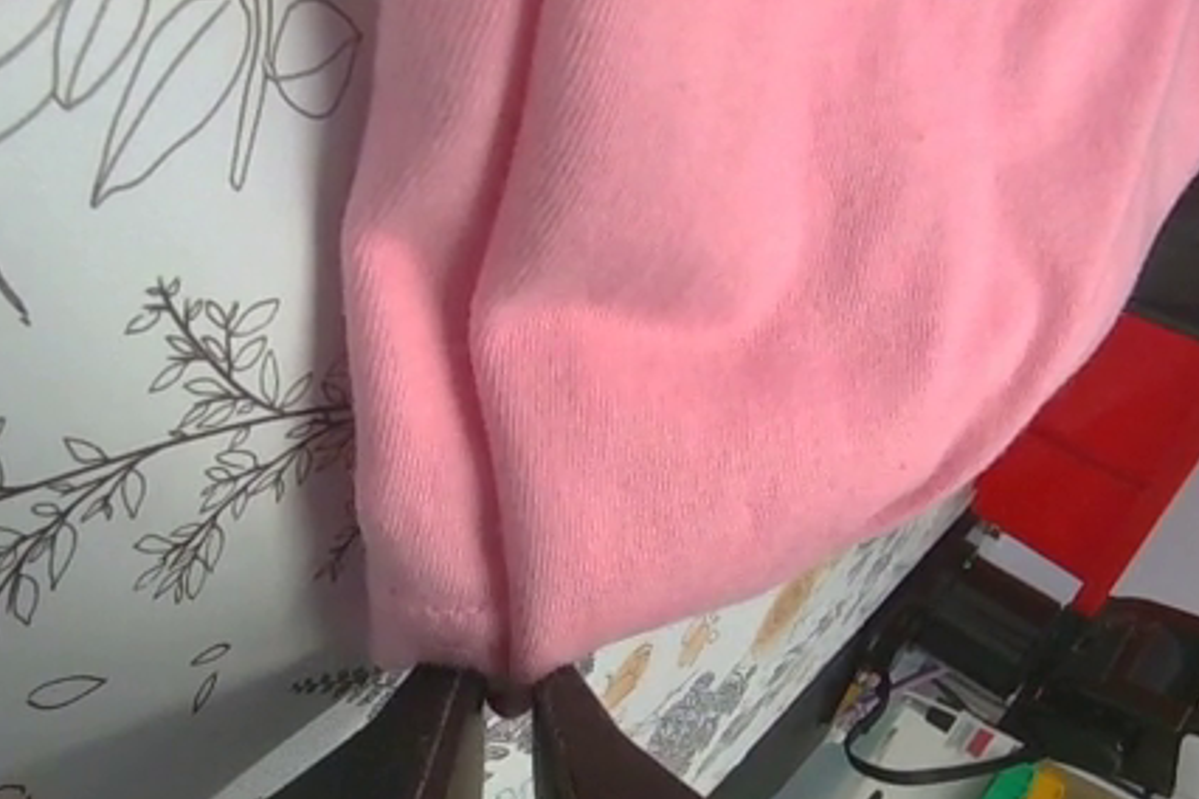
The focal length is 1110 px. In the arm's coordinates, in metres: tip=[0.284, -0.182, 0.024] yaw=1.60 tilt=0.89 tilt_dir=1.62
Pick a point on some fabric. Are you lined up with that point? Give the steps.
Fabric: at (772, 164)
Going straight down, the gripper lands at: (435, 613)
Error right in the picture ~ 0.028 m
Error up in the picture ~ 0.066 m
Picture right, in the arm's axes = (cos(yaw), sin(yaw)) = (cos(1.60), sin(1.60)) = (-0.029, 1.000)
Picture up, in the arm's axes = (-sin(yaw), cos(yaw)) = (-1.000, -0.029)
Move = error right * picture right + error up * picture up = 0.028 * (-0.029, 1.000) + 0.066 * (-1.000, -0.029) = (-0.067, 0.026) m
New position = tip + move = (0.284, -0.182) + (-0.067, 0.026) = (0.217, -0.156) m
Length of the move = sqrt((-0.067)**2 + 0.026**2) = 0.072 m
Lined up (within 0.02 m)? 0.072 >= 0.02, so no
